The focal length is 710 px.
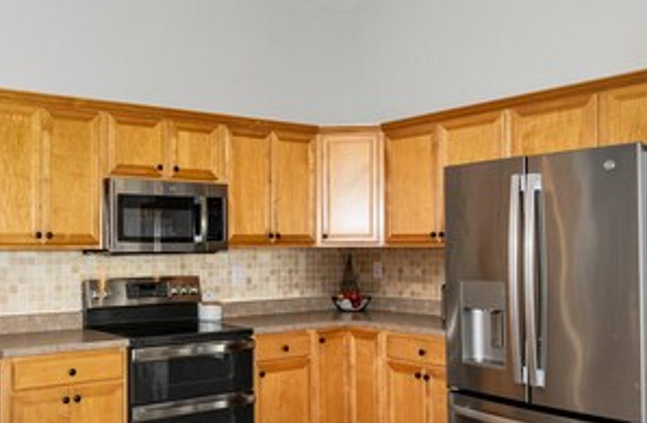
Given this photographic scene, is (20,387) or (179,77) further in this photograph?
(179,77)

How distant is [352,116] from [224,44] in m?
1.14

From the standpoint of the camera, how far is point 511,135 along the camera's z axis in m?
4.19

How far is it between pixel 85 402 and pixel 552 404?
2145 millimetres

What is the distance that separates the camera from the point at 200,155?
4246 mm

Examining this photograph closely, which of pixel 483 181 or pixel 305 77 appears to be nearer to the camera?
pixel 483 181

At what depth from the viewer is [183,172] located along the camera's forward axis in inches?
163

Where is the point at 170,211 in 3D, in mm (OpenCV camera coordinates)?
(-892, 1, 4029)

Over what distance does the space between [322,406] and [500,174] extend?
1.86 meters

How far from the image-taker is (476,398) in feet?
11.3

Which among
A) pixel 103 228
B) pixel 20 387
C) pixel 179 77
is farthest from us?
pixel 179 77

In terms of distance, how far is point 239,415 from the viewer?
153 inches

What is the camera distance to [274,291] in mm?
4999

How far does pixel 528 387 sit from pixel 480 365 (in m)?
0.25

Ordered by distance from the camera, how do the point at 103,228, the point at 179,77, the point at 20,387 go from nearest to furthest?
the point at 20,387, the point at 103,228, the point at 179,77

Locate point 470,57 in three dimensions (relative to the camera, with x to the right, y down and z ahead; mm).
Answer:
(889, -954, 4740)

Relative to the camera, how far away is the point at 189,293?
4.40 m

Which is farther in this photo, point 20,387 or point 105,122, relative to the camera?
point 105,122

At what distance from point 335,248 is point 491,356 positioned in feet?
6.39

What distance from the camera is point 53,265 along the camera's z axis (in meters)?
3.88

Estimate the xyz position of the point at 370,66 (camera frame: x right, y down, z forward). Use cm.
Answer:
(31, -103, 531)

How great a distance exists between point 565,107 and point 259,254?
2.10 m

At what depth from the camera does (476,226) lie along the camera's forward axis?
11.4 feet
